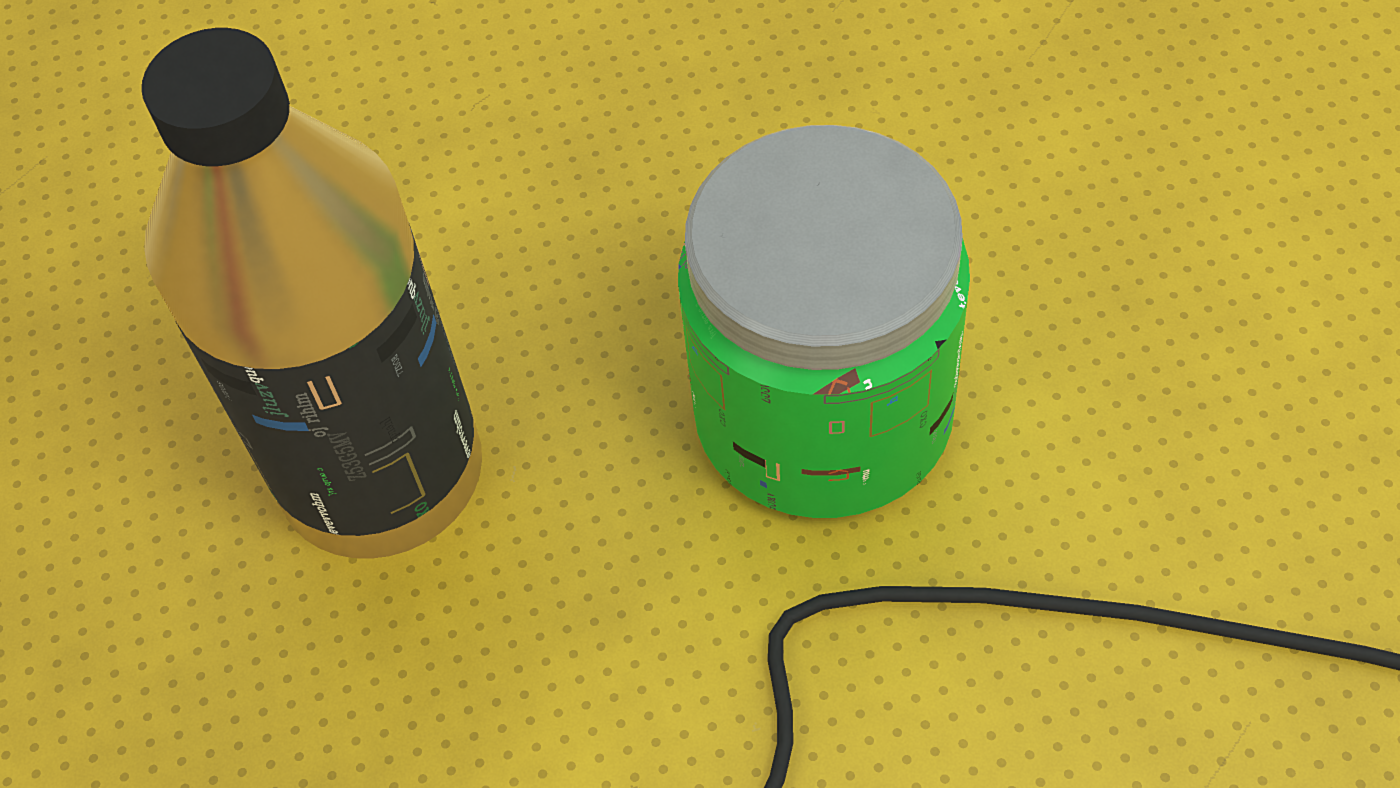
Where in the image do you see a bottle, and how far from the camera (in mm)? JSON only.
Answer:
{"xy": [305, 303], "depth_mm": 418}

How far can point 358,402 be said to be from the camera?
45.5 cm

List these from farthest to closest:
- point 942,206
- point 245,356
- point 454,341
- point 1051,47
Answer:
point 1051,47 → point 454,341 → point 942,206 → point 245,356

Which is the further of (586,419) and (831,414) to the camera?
(586,419)

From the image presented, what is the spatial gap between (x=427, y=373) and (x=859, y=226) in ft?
0.40

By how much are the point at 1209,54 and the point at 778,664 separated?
0.27 meters

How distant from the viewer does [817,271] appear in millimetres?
452

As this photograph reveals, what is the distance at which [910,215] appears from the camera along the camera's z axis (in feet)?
1.51

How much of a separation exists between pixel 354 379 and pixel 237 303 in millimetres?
41

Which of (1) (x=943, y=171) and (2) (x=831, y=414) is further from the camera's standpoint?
(1) (x=943, y=171)

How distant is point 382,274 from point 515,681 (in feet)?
0.44

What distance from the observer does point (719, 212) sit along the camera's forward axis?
0.46 metres

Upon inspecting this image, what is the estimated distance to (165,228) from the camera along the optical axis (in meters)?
0.42

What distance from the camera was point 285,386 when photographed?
44.1 cm

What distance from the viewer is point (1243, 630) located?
489mm

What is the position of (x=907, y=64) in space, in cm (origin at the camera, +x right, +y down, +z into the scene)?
(7.3, -11.5, 61.3)

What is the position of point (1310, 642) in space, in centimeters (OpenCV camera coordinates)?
(16.9, 6.9, 48.6)

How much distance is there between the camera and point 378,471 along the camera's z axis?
48.4cm
